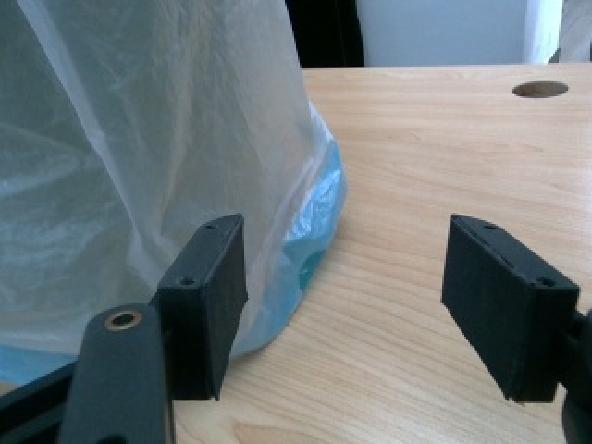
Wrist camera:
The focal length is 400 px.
### Could you check if pixel (431, 276) is closer to the camera than 9.8 cm?
No.

### From the camera's point of view, which is nearer: pixel (84, 285) or pixel (546, 394)?
Pixel (546, 394).

### Quick one: depth of pixel (450, 387)?
About 16.8 cm.

### Report the depth value at pixel (476, 23).
About 157.2 cm.

